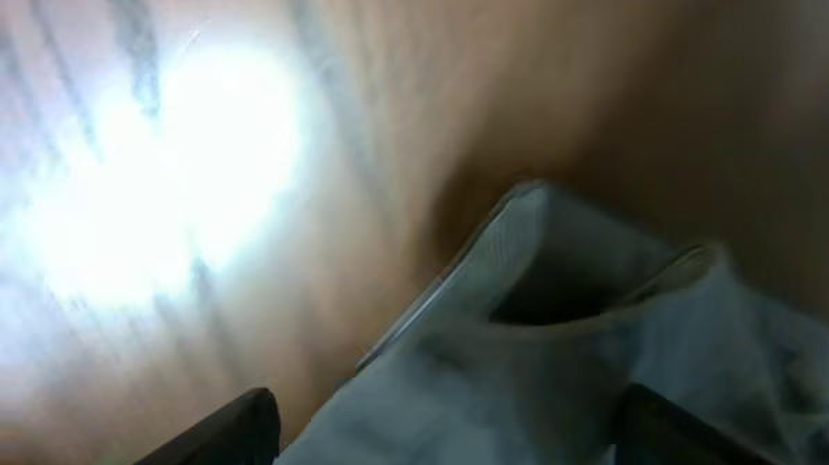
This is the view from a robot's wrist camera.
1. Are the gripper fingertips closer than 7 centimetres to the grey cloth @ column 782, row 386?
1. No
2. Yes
1. No
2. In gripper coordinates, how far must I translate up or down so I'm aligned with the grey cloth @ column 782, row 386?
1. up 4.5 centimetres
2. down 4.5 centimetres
2. down 4.5 centimetres
